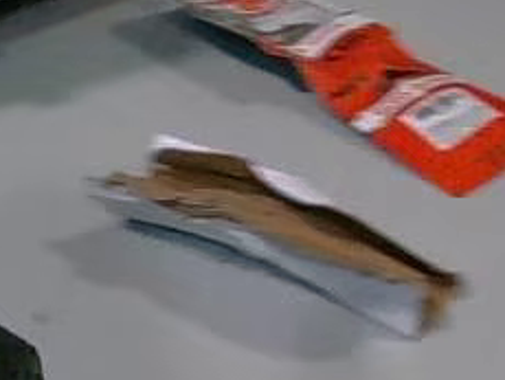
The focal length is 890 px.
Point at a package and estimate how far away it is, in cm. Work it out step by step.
Position in the image: (209, 194)
Edge pixels: (148, 171), (451, 299)
Size in the image = sqrt((451 - 148)^2 + (299 - 171)^2) = 329 px
True size: about 8.8 cm
Depth = focal length * true size / size in the image = 890 * 8.8 / 329 = 23.8 cm
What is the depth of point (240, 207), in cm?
22.9
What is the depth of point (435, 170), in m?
0.27
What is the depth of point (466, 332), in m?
0.22
